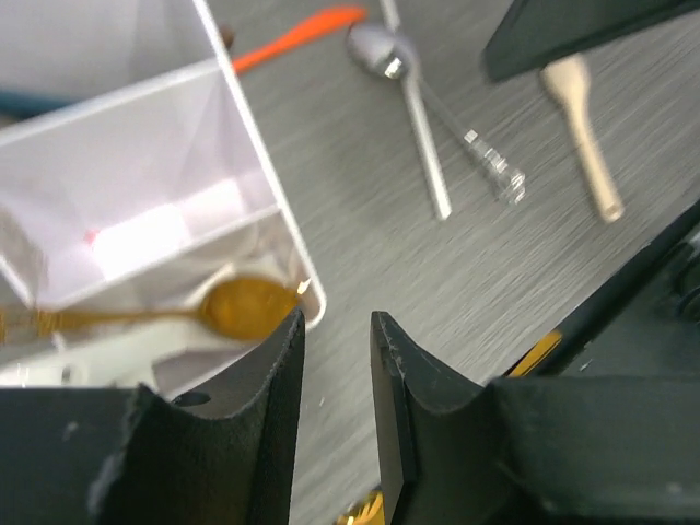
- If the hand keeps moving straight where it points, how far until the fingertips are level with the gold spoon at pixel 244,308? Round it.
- 4 centimeters
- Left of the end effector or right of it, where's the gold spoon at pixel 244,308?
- Left
